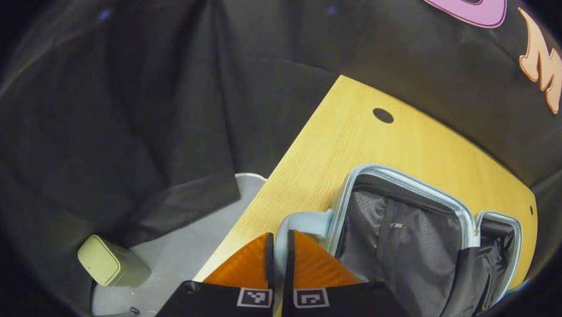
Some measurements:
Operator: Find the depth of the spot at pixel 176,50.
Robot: About 40.2 cm
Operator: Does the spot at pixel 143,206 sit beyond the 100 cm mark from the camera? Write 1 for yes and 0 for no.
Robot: 0
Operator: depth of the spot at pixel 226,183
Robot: About 80.9 cm
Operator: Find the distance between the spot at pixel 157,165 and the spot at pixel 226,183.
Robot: About 30.5 cm
